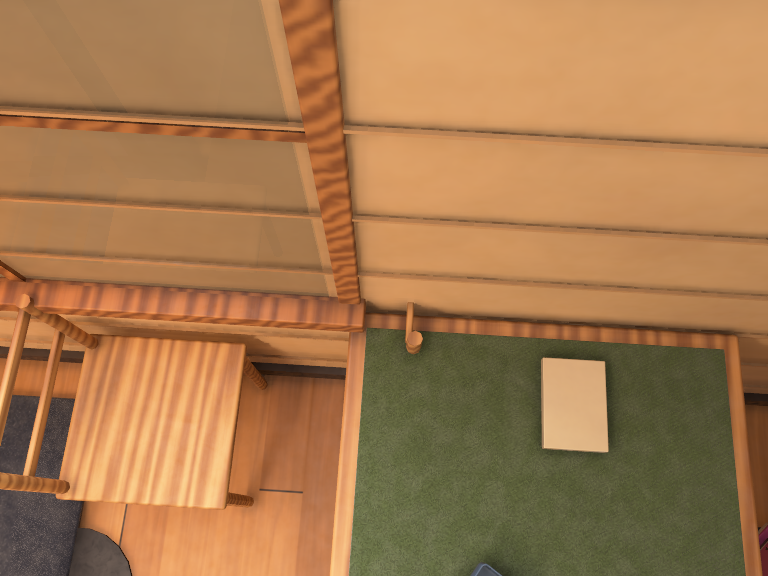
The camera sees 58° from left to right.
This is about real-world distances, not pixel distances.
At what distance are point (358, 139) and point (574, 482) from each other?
3.133 feet

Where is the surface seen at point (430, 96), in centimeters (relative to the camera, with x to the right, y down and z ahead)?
(5.4, -22.2, 80.3)

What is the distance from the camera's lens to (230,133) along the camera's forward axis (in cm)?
89.1

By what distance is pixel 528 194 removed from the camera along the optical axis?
1022 millimetres

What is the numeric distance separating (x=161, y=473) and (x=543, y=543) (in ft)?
3.194

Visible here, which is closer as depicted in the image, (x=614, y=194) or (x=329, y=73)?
(x=329, y=73)

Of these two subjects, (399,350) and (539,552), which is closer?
(539,552)

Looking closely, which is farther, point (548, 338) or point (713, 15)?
point (548, 338)

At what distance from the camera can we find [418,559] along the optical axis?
1.439 meters

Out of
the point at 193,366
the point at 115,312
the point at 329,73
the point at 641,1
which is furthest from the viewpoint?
the point at 193,366

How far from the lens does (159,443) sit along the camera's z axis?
5.958 feet

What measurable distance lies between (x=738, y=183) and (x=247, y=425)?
5.759ft

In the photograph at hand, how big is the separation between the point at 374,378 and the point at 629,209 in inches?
28.37

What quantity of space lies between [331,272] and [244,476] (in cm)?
114.4

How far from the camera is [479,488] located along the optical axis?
148.4cm

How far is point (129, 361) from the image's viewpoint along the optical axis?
74.22 inches

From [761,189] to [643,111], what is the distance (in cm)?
28.3

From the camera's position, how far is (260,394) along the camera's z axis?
7.673ft

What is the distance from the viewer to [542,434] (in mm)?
1510

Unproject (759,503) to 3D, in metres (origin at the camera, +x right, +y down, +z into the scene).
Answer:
(1.210, 0.694, 2.231)

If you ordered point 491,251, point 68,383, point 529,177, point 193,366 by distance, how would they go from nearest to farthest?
point 529,177
point 491,251
point 193,366
point 68,383

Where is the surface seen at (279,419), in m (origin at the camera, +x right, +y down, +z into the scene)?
(-0.349, 0.439, 2.312)

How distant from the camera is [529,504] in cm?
147.4
